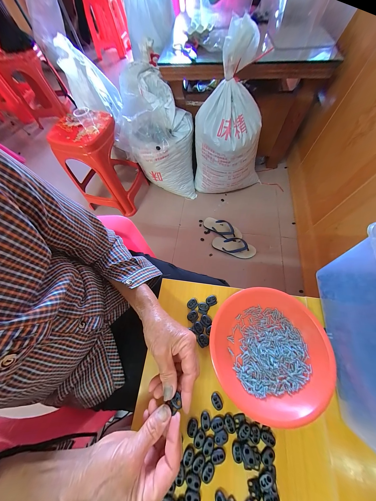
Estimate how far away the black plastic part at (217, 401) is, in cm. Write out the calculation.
Edge pixels: (213, 392), (220, 410)
True size ≈ 3.1 cm
Apparent size = sqrt((220 - 213)^2 + (410 - 392)^2) = 19 px
Focal length ≈ 160 px
Depth = focal length * true size / apparent size = 160 * 3.1 / 19 = 26.1 cm
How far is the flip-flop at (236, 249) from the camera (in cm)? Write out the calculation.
Edge pixels: (213, 238), (255, 254)
True size ≈ 24.9 cm
Apparent size = sqrt((255 - 213)^2 + (254 - 238)^2) = 45 px
Depth = focal length * true size / apparent size = 160 * 24.9 / 45 = 88.5 cm
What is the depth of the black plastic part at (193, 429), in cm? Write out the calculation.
Edge pixels: (193, 417), (191, 438)
True size ≈ 3.2 cm
Apparent size = sqrt((193 - 191)^2 + (438 - 417)^2) = 21 px
Depth = focal length * true size / apparent size = 160 * 3.2 / 21 = 24.4 cm
